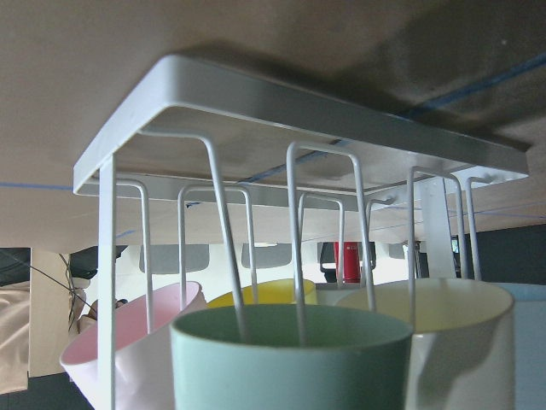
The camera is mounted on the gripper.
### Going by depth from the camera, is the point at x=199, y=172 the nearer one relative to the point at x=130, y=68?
No

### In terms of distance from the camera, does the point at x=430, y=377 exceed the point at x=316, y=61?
Yes

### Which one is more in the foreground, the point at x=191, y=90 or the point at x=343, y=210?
The point at x=191, y=90

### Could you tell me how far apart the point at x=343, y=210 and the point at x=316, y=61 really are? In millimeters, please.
210 mm

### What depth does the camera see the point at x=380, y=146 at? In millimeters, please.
159 mm

